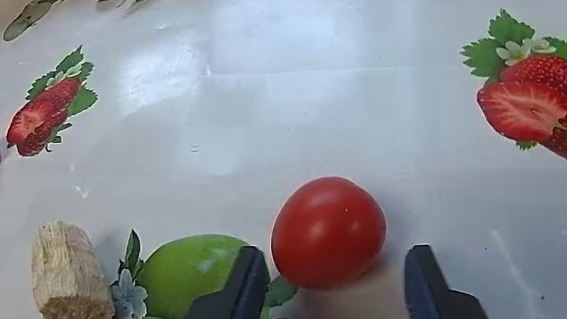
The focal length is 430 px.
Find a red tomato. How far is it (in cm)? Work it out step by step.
Location: (330, 226)
Endpoints: (293, 283), (361, 188)
Span in pixels = √((361 - 293)² + (283 - 188)²) = 117 px
Real span ≈ 3.4 cm
Distance = focal length · real span / span in pixels = 430 · 3.4 / 117 = 12.5 cm
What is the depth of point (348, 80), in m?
0.187
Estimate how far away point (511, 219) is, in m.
0.134
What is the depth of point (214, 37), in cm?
22.4
